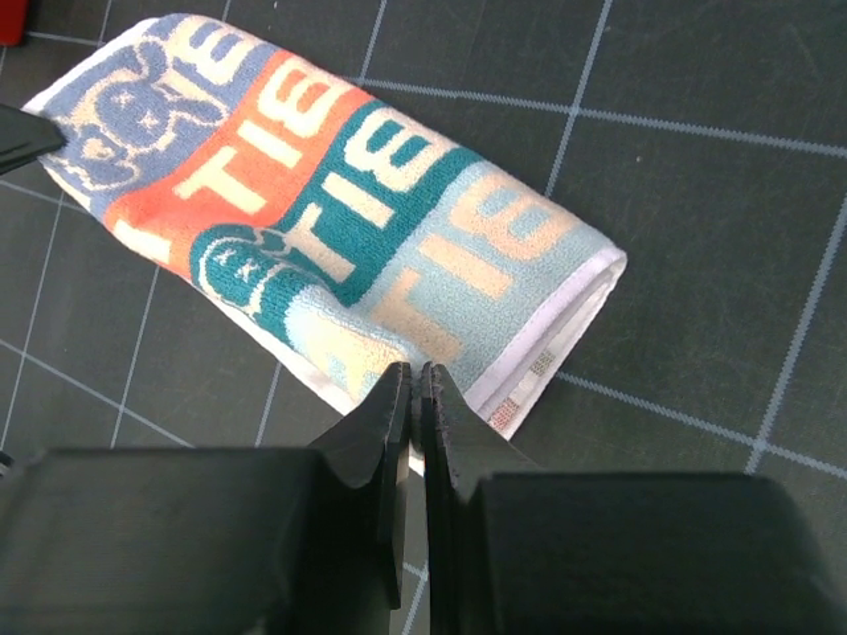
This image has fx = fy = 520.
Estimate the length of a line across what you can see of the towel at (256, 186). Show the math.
Physical size ≈ 25.8 cm
Edge pixels: (73, 70), (552, 374)
Size in the image = √((552 − 73)² + (374 − 70)²) = 567 px
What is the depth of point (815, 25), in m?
0.19
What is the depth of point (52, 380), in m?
0.34
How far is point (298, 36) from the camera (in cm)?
27.7
